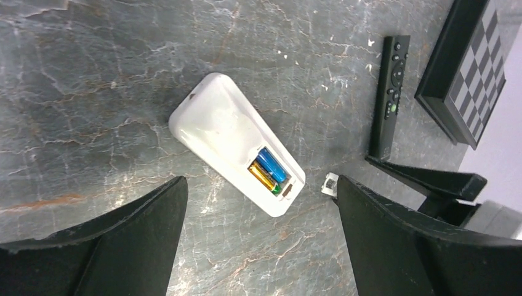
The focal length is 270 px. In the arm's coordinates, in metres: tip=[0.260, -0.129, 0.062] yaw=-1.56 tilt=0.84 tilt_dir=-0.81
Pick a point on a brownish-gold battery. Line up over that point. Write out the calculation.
Brownish-gold battery: at (256, 169)
Going straight down, the gripper lands at: (227, 163)
Gap right in the image ≈ 0.024 m
Gap up in the image ≈ -0.011 m
Image right, in the arm's axes = (cos(yaw), sin(yaw)) = (cos(-1.56), sin(-1.56)) = (0.011, -1.000)
Image up, in the arm's axes = (-sin(yaw), cos(yaw)) = (1.000, 0.011)
Move = gap right × image right + gap up × image up = 0.024 × (0.011, -1.000) + (-0.011) × (1.000, 0.011) = (-0.011, -0.024) m
New position = tip + move = (0.260, -0.129) + (-0.011, -0.024) = (0.249, -0.153) m
Length of the move = √((-0.011)² + (-0.024)²) = 0.026 m
Lined up before the move (within 0.02 m)? 0.026 ≥ 0.02, so no
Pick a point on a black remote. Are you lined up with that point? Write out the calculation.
Black remote: at (396, 46)
Going straight down, the gripper lands at: (227, 163)
Gap right in the image ≈ 0.211 m
Gap up in the image ≈ 0.073 m
Image right, in the arm's axes = (cos(yaw), sin(yaw)) = (cos(-1.56), sin(-1.56)) = (0.011, -1.000)
Image up, in the arm's axes = (-sin(yaw), cos(yaw)) = (1.000, 0.011)
Move = gap right × image right + gap up × image up = 0.211 × (0.011, -1.000) + 0.073 × (1.000, 0.011) = (0.075, -0.210) m
New position = tip + move = (0.260, -0.129) + (0.075, -0.210) = (0.335, -0.339) m
Length of the move = √(0.075² + (-0.210)²) = 0.223 m
Lined up (within 0.02 m)? 0.223 ≥ 0.02, so no
